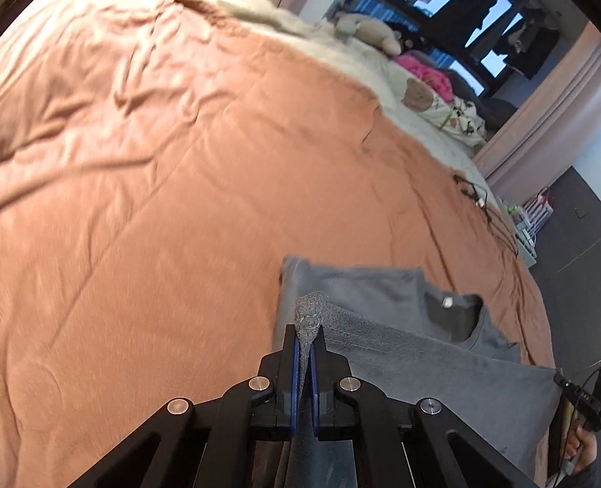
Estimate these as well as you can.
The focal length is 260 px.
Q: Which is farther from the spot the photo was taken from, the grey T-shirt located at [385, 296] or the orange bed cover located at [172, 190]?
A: The grey T-shirt, it's more distant.
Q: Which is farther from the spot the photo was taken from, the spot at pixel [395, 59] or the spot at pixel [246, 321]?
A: The spot at pixel [395, 59], it's more distant.
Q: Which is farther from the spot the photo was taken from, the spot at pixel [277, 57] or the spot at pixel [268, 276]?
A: The spot at pixel [277, 57], it's more distant.
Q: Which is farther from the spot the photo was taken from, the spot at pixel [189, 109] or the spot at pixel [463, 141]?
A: The spot at pixel [463, 141], it's more distant.
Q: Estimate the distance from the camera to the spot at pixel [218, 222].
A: The spot at pixel [218, 222] sits about 0.253 meters away.
